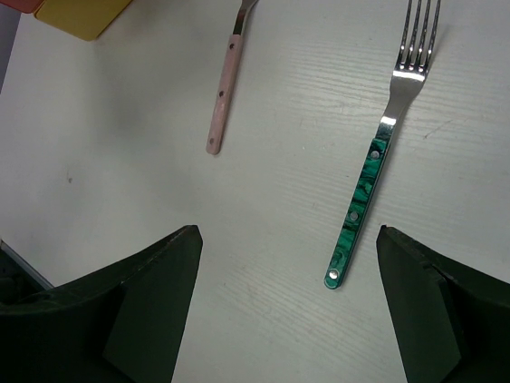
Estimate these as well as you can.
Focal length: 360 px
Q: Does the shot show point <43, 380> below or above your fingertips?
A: below
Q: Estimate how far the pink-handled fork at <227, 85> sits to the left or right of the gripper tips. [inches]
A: left 2.2in
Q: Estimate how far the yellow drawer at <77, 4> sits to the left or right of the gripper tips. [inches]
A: left 10.0in
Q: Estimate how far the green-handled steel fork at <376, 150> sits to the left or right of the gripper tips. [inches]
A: right 2.5in
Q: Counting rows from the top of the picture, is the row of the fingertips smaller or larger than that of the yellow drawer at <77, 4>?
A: larger
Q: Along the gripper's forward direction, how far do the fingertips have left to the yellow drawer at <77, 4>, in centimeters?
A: 35.4cm
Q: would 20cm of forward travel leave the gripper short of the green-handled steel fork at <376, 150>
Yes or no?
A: no
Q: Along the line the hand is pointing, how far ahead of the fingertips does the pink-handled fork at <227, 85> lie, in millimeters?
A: 208mm
